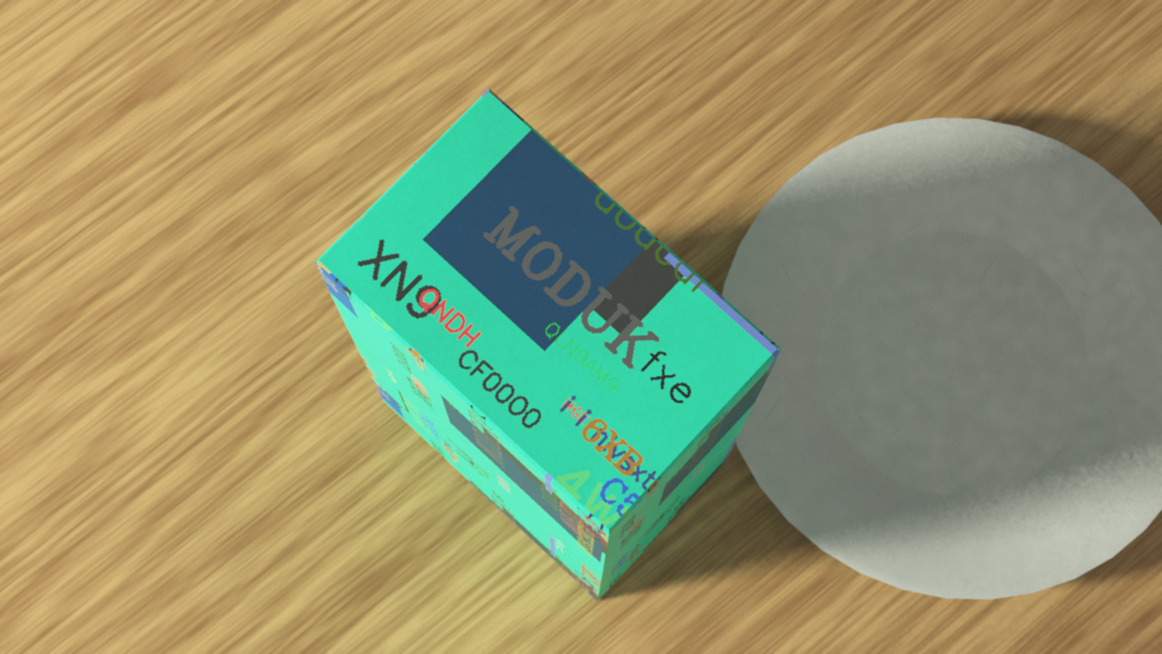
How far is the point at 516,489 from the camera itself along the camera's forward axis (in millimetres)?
498

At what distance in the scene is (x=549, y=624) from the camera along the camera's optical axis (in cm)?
58.3

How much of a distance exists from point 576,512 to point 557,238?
0.06m

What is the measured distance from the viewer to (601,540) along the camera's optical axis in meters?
0.44

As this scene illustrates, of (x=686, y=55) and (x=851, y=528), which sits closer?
(x=851, y=528)

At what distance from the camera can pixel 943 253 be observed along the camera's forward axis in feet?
1.99

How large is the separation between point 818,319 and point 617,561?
0.13m

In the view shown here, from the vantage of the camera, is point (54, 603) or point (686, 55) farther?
point (686, 55)

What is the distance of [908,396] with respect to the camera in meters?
0.60

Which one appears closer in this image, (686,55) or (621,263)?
(621,263)

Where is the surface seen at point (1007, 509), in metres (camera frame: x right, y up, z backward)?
(0.133, -0.057, -0.584)

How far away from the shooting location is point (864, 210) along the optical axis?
60.3 cm

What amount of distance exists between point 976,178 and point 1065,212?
3.0 centimetres

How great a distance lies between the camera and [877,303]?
603 mm

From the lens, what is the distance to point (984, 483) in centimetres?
59.0

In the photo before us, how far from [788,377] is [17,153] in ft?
0.86

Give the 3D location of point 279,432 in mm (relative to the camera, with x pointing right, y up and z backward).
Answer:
(-96, -34, -596)
